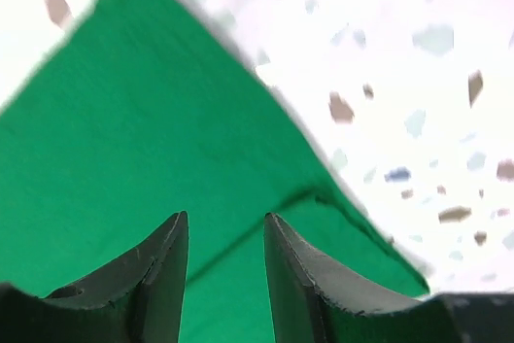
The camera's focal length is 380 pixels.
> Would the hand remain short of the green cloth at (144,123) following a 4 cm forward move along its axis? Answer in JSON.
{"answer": true}
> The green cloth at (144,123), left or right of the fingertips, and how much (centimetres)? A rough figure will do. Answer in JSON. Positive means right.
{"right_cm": -5}
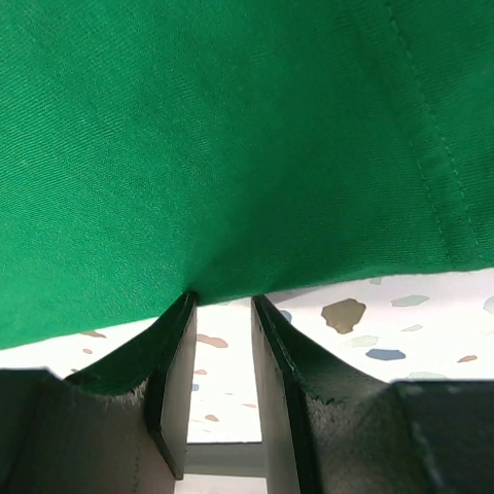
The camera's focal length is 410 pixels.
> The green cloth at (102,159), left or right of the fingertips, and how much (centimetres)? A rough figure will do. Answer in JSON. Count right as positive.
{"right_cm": -3}
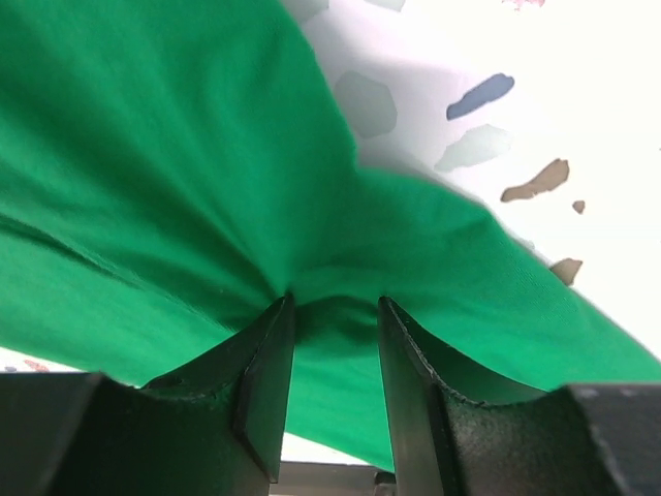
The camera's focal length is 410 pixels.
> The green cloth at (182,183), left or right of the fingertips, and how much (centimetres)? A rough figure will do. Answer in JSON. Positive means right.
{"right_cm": -4}
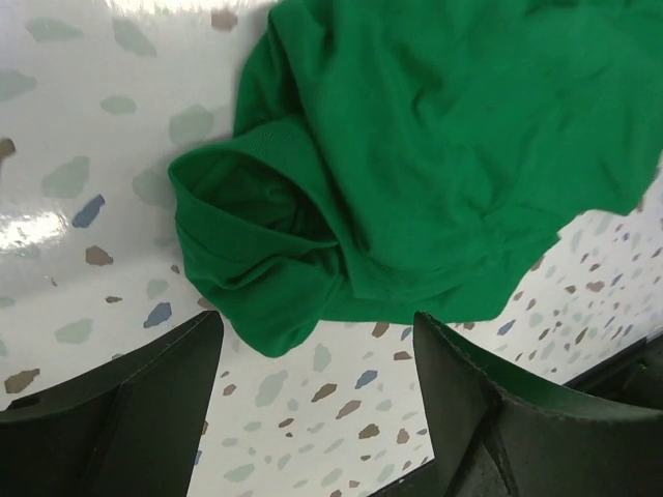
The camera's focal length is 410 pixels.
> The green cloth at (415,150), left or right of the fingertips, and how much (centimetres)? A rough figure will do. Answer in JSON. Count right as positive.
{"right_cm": 4}
